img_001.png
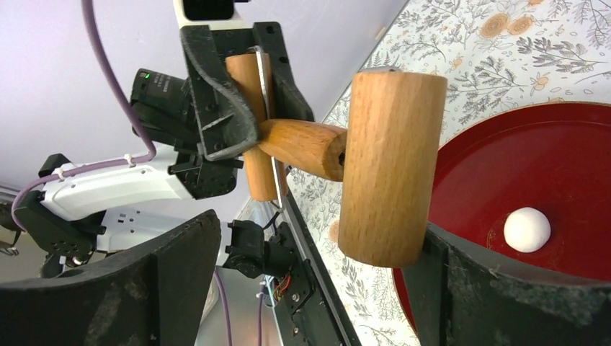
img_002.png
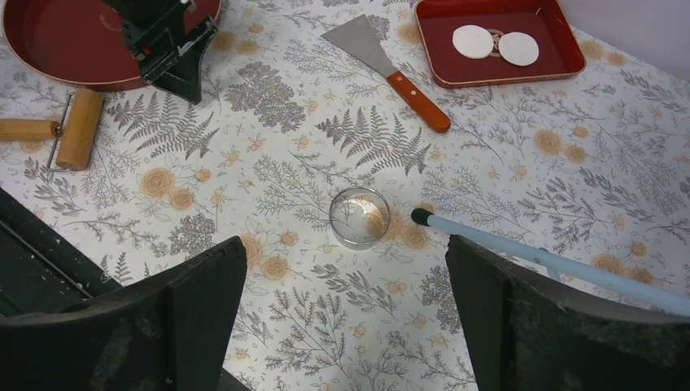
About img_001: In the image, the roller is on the right.
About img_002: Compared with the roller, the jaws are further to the right in the image.
